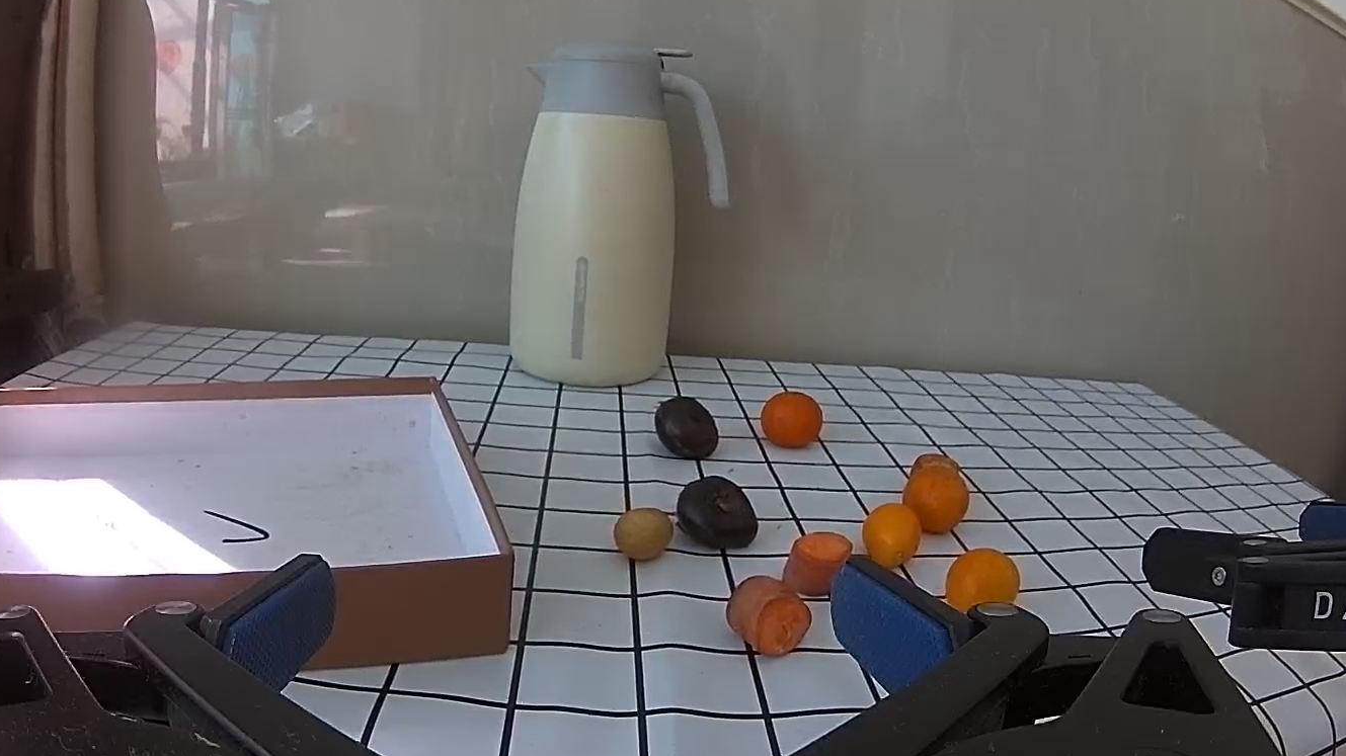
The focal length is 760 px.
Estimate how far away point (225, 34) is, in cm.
65.4
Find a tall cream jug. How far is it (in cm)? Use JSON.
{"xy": [595, 236], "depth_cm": 56.6}
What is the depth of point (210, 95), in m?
0.67
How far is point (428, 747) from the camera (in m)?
0.23
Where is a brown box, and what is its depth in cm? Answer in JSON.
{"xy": [88, 505], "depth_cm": 34.3}
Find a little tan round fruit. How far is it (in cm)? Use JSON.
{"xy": [645, 528], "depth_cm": 35.2}
